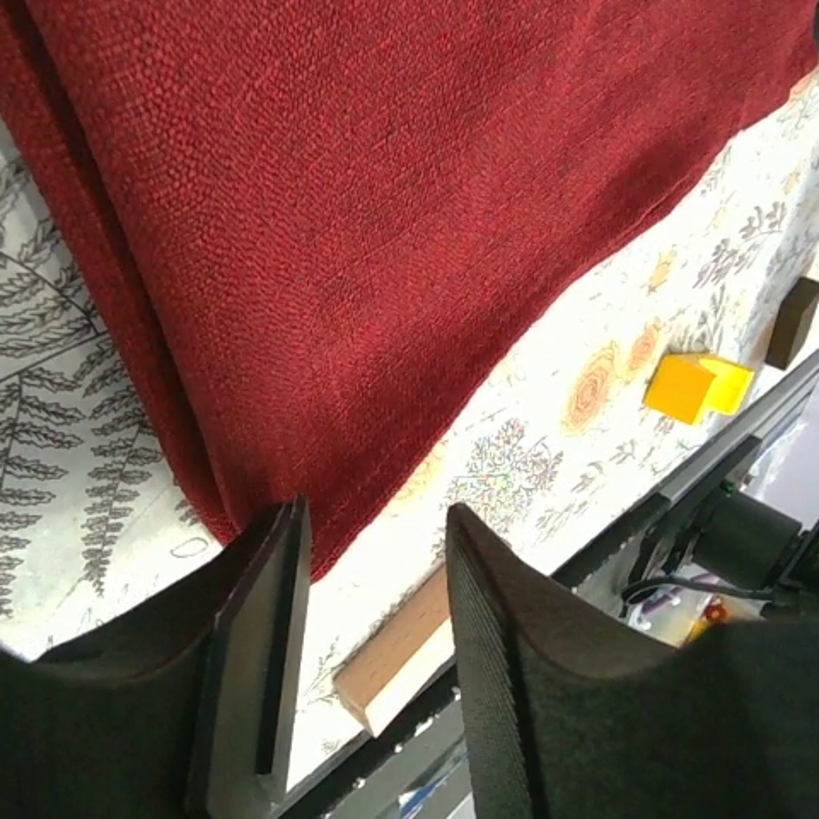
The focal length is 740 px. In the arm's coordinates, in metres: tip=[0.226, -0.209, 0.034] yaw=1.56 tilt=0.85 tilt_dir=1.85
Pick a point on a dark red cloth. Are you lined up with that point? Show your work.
Dark red cloth: pixel (340, 174)
Spot straight below the gripper: (309, 467)
Error right in the image ≈ 0.013 m
Error up in the image ≈ 0.060 m
Image right, in the arm's axes = (cos(yaw), sin(yaw)) = (cos(1.56), sin(1.56)) = (0.011, 1.000)
Image up, in the arm's axes = (-sin(yaw), cos(yaw)) = (-1.000, 0.011)
Move = error right × image right + error up × image up = 0.013 × (0.011, 1.000) + 0.060 × (-1.000, 0.011) = (-0.060, 0.014) m
Goal = tip + move = (0.226, -0.209) + (-0.060, 0.014) = (0.166, -0.195) m
Distance to move = √((-0.060)² + 0.014²) = 0.062 m
Lined up (within 0.02 m)? 0.062 ≥ 0.02, so no
